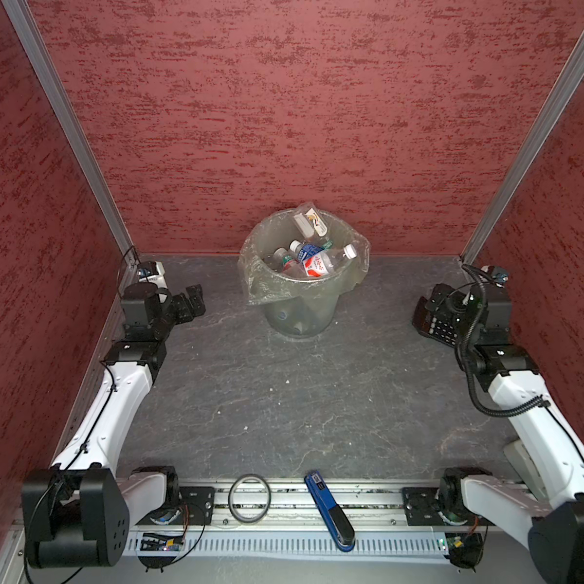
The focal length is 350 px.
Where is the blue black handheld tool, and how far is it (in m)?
(343, 534), 0.696 m
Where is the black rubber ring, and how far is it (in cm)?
(269, 493), 76.1 cm
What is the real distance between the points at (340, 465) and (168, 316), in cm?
51.9
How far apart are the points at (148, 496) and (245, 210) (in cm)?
81.0
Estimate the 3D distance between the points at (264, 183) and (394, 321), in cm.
56.9
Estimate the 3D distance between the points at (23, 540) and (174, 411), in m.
0.371
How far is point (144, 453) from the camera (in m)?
0.834
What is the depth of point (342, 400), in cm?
91.7
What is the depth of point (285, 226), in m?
0.960
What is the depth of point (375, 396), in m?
0.920
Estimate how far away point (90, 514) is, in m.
0.398
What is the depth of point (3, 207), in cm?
70.4
